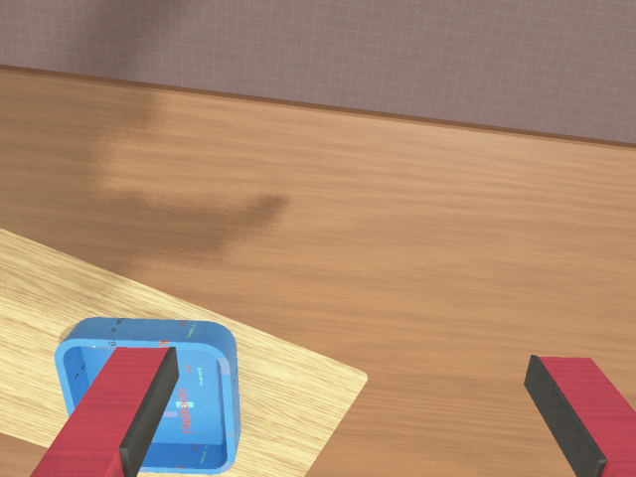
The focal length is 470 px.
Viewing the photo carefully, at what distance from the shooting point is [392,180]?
363 mm

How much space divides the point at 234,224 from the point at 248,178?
1.63 inches

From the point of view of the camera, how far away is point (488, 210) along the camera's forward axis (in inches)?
14.60

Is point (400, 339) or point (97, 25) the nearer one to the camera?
point (400, 339)

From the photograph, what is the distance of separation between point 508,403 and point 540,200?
0.21 meters

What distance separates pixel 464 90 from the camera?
1.08 meters

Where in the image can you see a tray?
[192, 398]

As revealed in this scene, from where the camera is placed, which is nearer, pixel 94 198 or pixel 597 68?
pixel 94 198

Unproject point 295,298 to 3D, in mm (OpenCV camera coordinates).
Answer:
(-20, 53, 408)

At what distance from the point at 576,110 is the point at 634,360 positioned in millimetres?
843

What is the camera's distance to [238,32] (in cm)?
103.9

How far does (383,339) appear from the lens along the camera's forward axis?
424 mm

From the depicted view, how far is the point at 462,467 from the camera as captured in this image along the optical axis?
48.8 cm

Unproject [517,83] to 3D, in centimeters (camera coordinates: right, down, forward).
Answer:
(45.8, -35.5, 107.1)

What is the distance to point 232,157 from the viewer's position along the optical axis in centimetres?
35.8

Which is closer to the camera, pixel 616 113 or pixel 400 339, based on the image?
pixel 400 339

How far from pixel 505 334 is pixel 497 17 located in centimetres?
85.3

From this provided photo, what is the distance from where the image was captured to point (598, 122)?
1.10 meters
